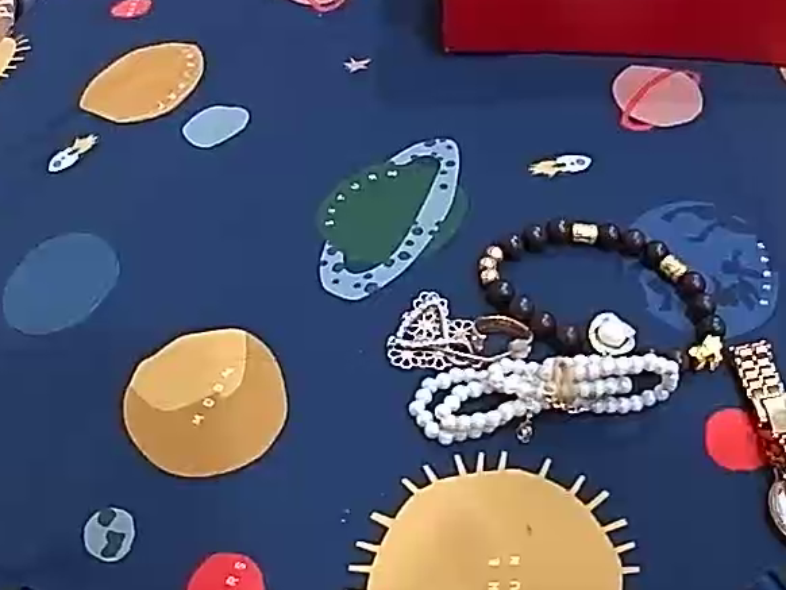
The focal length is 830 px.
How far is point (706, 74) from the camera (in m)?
0.299
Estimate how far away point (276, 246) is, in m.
0.259
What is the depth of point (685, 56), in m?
0.304
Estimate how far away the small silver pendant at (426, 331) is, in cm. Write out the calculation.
True span: about 2.4 cm
Opposite edges: (395, 331), (481, 331)
Span in pixels = 481 - 395 = 86 px
Depth = focal length * true span / span in pixels = 830 * 2.4 / 86 = 23.2 cm
